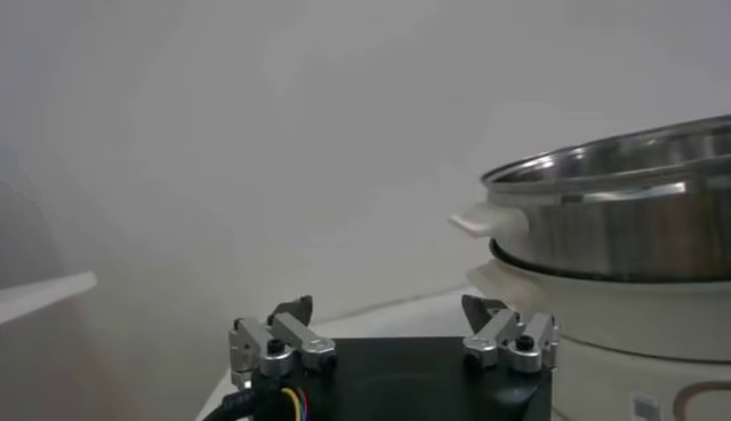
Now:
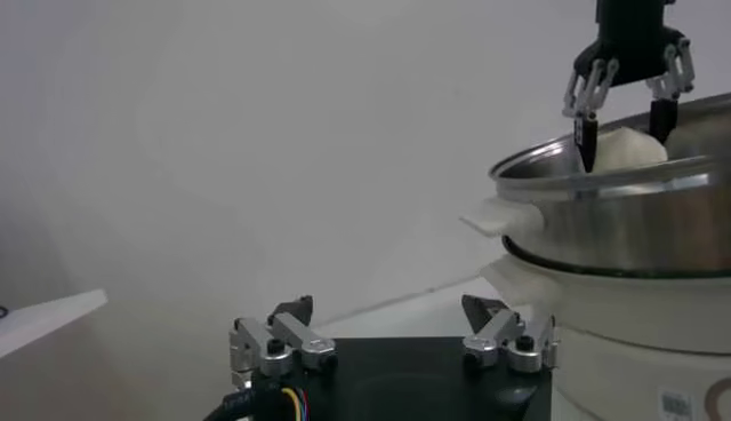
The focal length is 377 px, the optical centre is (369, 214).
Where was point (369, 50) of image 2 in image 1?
[371, 57]
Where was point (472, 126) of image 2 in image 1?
[468, 137]
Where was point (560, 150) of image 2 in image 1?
[550, 164]
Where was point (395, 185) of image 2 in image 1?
[390, 191]
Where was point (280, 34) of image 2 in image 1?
[285, 36]
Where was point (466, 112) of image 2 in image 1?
[463, 123]
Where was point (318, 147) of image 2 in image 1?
[315, 148]
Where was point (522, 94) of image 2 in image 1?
[518, 109]
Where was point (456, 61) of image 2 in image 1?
[455, 73]
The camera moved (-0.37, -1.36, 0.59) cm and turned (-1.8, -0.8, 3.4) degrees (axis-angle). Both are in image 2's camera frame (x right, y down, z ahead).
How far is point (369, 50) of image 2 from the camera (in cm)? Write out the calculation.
In image 1: (371, 57)
Lens distortion: small
Corrected for the turn = (371, 57) rotated by (1.8, 0.8, -3.4) degrees = (367, 43)
Parallax in y = 43 - 50 = -7 px, too small to triangulate
Estimated depth ≈ 60.5 cm
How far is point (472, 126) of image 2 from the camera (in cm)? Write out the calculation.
In image 1: (468, 137)
Lens distortion: small
Corrected for the turn = (468, 137) rotated by (1.8, 0.8, -3.4) degrees = (469, 118)
Parallax in y = 118 - 126 = -8 px, too small to triangulate
Estimated depth ≈ 63.4 cm
